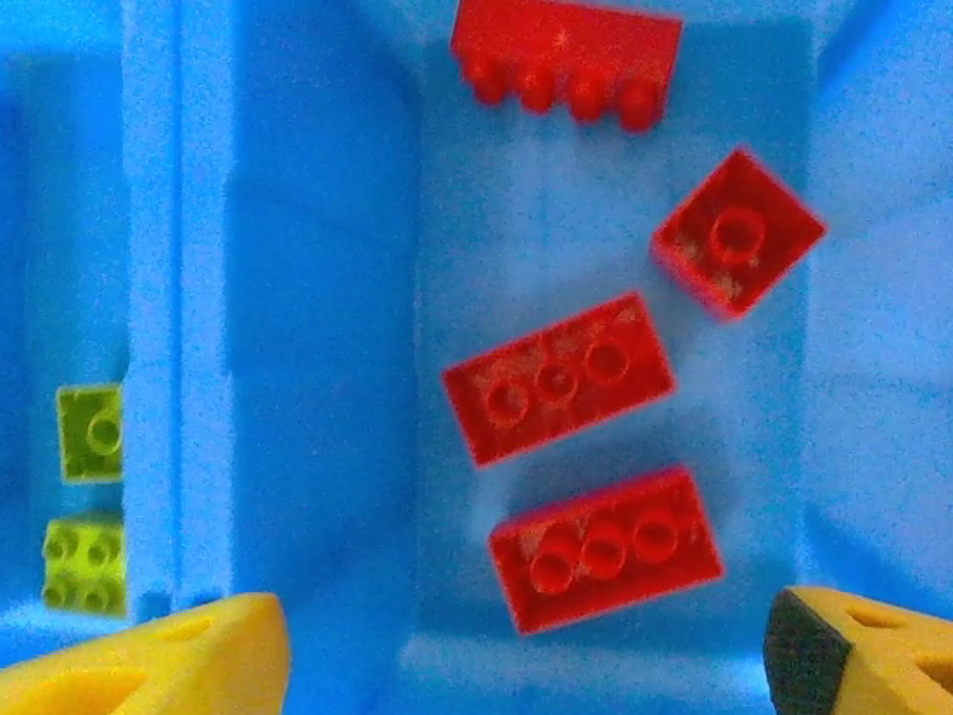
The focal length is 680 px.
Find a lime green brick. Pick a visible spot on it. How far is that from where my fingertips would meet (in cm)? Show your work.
Where the fingertips would meet: at (526, 629), depth ~ 9.3 cm
Lime green brick: at (92, 431), depth ~ 22.5 cm
Forward = object depth - fingertip depth = 22.5 - 9.3 = 13.2 cm
Right of the fingertips ~ -14.3 cm
Down from the fingertips ~ -1.5 cm
Distance = sqrt(forward**2 + right**2 + down**2) = sqrt(13.2**2 + (-14.3)**2 + (-1.5)**2) = 19.5 cm
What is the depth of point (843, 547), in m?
0.180
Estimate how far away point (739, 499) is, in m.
0.215
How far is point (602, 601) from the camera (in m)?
0.201
